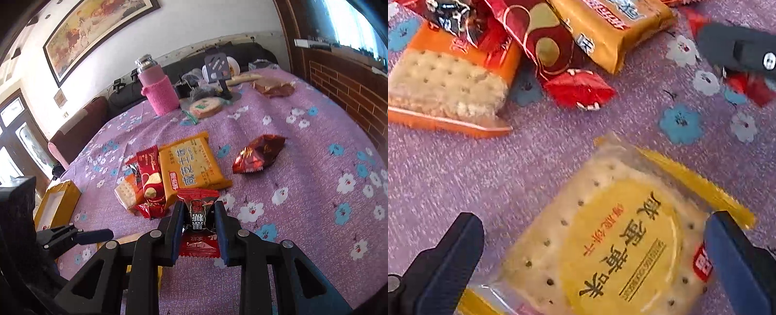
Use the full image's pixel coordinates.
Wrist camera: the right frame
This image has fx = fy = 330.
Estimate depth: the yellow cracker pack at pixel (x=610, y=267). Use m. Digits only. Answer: 0.111
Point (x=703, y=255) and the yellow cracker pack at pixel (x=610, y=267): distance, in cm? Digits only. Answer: 3.7
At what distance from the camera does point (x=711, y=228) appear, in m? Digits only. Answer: 0.107
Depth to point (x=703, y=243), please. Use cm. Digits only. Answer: 11.7
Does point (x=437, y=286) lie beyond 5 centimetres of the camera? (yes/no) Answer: Yes
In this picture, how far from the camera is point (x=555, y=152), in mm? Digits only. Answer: 147
